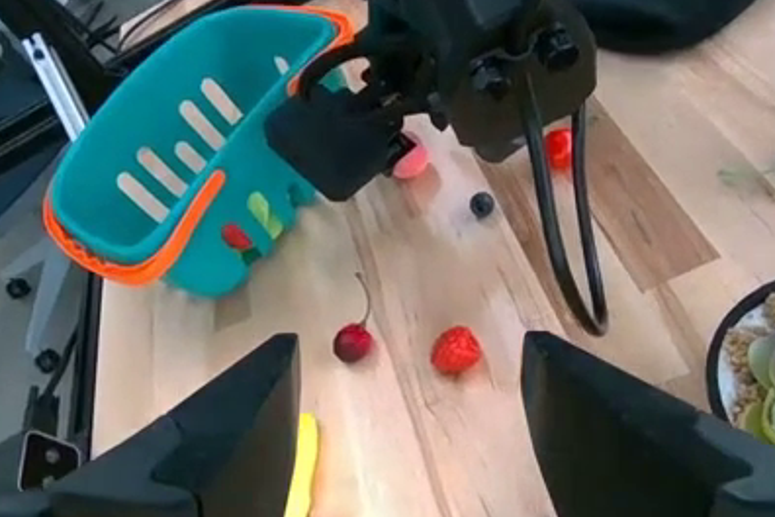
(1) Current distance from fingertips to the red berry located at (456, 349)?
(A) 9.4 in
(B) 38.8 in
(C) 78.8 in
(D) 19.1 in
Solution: A
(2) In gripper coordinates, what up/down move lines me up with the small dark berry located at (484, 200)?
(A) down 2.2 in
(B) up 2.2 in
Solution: A
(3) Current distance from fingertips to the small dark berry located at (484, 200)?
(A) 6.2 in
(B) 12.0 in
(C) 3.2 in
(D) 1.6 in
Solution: B
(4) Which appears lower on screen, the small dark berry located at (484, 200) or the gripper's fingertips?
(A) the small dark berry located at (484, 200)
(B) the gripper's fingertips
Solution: B
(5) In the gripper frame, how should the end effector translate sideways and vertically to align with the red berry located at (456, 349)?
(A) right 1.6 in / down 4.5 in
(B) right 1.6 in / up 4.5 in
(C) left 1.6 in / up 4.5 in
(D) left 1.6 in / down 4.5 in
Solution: A
